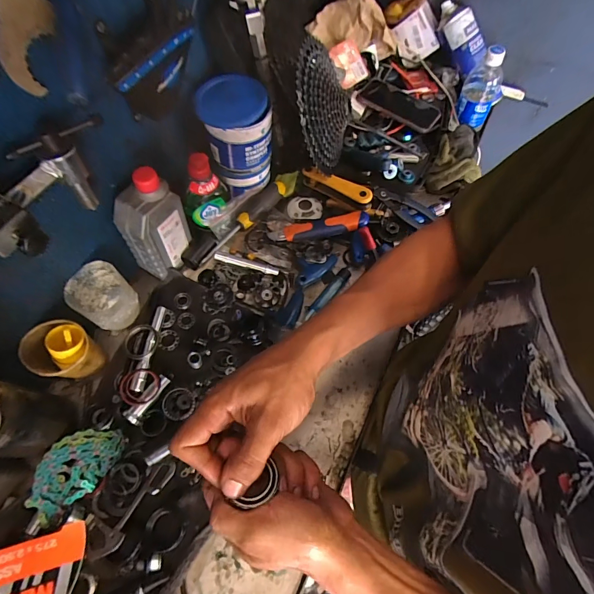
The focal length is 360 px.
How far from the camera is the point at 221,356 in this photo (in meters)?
0.54

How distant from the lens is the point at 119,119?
0.43 metres

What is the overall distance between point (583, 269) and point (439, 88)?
2.242 feet

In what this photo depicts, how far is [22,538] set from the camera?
428 millimetres

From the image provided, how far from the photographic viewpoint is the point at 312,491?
30.3 centimetres

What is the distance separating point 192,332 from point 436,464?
1.233 ft

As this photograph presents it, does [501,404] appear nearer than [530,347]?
No

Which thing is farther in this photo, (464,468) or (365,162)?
(365,162)

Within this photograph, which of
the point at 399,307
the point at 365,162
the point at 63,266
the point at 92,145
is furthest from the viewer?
the point at 365,162

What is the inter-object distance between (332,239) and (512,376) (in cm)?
43.4

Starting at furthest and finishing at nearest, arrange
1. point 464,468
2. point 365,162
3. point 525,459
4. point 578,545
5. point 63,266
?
point 365,162
point 63,266
point 464,468
point 525,459
point 578,545

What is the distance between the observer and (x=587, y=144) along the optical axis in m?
0.22

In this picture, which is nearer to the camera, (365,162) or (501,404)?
(501,404)

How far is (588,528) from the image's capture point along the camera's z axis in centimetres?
17.7

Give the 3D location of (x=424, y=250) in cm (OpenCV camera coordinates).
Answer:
(12.9, -4.7, 36.5)

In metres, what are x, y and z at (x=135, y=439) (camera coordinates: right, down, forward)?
(-0.212, 0.186, 0.472)

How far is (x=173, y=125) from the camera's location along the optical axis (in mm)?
502

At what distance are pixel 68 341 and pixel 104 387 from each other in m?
0.12

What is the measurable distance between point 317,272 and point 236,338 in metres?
0.17

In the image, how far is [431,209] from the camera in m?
0.63

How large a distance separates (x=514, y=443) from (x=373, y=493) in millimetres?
259

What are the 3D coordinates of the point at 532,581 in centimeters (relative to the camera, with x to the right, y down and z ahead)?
(13.2, 15.9, 20.2)

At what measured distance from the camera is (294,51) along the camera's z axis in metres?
0.71
